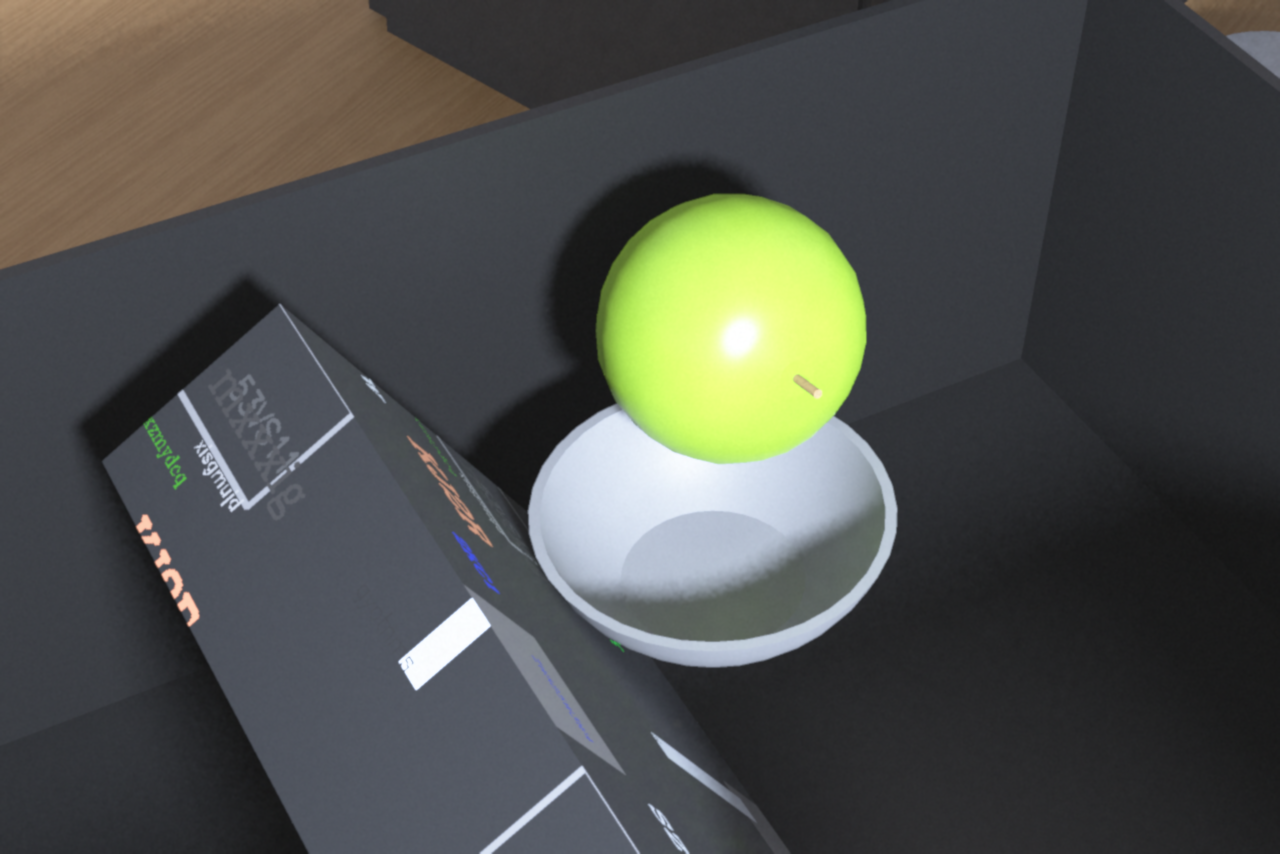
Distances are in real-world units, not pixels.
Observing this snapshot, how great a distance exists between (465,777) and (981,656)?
0.876 feet

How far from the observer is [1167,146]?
0.675 metres

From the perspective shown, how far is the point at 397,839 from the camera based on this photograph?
46.4cm

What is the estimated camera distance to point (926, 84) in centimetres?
67.4

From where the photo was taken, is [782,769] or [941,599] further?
[941,599]

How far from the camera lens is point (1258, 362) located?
670mm

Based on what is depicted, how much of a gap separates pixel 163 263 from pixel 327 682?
5.48 inches

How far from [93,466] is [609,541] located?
5.62 inches

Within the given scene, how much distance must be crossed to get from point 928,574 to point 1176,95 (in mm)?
168

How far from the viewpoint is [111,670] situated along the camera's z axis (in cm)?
66.0

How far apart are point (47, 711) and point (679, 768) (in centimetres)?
21.5

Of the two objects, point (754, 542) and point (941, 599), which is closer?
point (754, 542)

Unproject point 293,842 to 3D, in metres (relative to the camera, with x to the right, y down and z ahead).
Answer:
(-0.099, 0.118, 0.635)

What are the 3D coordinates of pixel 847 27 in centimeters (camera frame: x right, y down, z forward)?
(6.0, -11.5, 64.2)

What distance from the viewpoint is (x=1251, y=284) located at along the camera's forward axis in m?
0.660

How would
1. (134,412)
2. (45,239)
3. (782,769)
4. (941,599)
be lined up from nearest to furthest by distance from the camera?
(134,412) < (782,769) < (941,599) < (45,239)

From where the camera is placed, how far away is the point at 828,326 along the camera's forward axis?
1.886 ft

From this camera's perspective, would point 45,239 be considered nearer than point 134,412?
No

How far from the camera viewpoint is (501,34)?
883mm

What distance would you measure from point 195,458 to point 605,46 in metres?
0.351

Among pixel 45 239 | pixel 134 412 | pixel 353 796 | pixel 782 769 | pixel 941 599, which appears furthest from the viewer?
pixel 45 239

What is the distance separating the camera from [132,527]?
0.628 m

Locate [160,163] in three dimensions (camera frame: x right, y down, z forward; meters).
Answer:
(-0.186, -0.102, 0.865)
